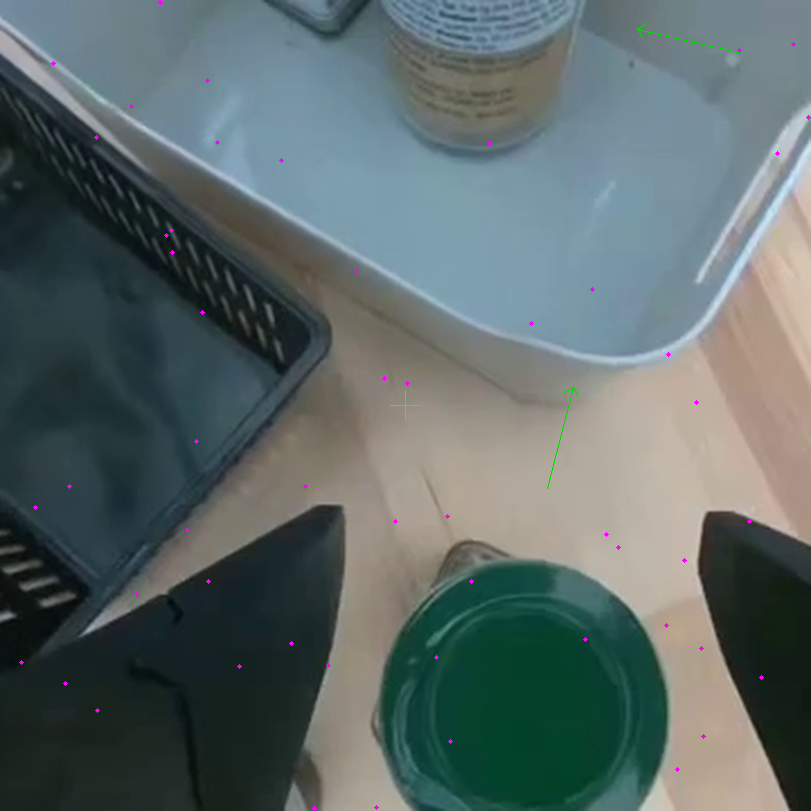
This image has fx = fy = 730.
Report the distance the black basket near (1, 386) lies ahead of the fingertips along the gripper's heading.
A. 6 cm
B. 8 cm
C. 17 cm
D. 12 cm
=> D. 12 cm
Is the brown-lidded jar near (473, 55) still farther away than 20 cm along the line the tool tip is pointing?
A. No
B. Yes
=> A. No
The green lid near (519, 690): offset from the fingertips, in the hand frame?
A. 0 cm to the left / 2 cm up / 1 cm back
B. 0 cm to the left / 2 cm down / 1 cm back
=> B. 0 cm to the left / 2 cm down / 1 cm back
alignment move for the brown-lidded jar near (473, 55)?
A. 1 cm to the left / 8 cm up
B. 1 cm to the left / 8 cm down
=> A. 1 cm to the left / 8 cm up
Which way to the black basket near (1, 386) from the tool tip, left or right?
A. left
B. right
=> A. left
